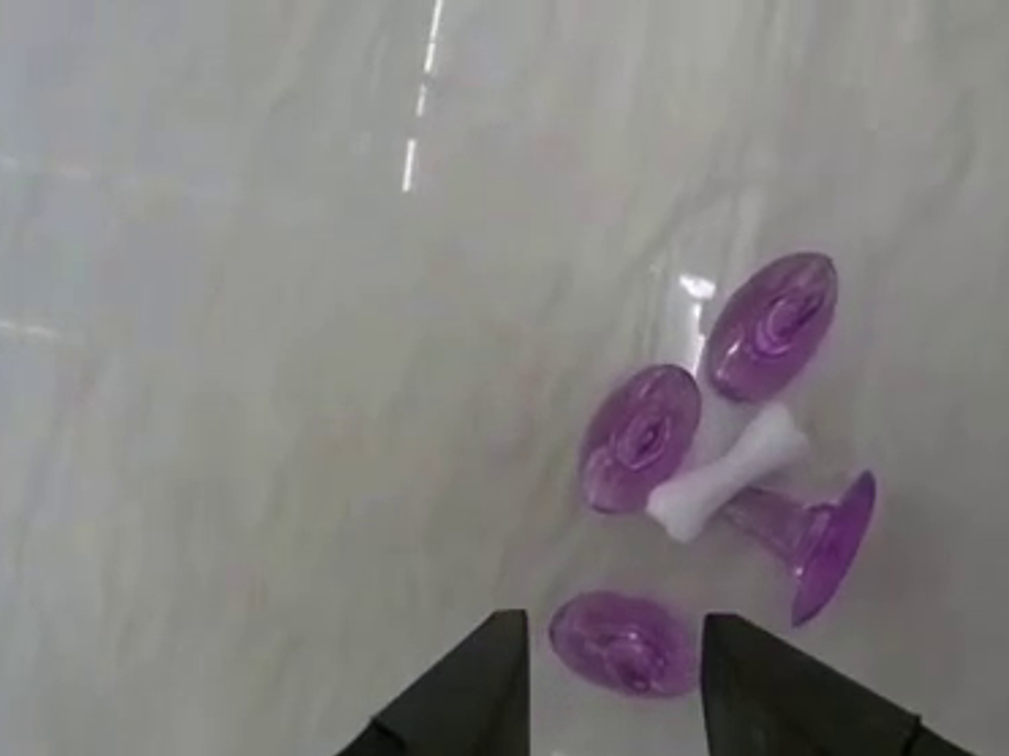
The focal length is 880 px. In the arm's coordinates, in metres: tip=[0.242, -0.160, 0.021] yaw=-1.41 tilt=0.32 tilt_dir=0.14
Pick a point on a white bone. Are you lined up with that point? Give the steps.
White bone: at (732, 477)
Where the gripper would land: (604, 618)
Offset right in the image ~ 0.018 m
Offset up in the image ~ 0.021 m
Image right, in the arm's axes = (cos(yaw), sin(yaw)) = (cos(-1.41), sin(-1.41)) = (0.160, -0.987)
Image up, in the arm's axes = (-sin(yaw), cos(yaw)) = (0.987, 0.160)
Move = offset right * image right + offset up * image up = 0.018 * (0.160, -0.987) + 0.021 * (0.987, 0.160) = (0.024, -0.014) m
Goal = tip + move = (0.242, -0.160) + (0.024, -0.014) = (0.266, -0.174) m
Distance to move = sqrt(0.024**2 + (-0.014)**2) = 0.028 m
Lined up (within 0.02 m)? 0.028 >= 0.02, so no
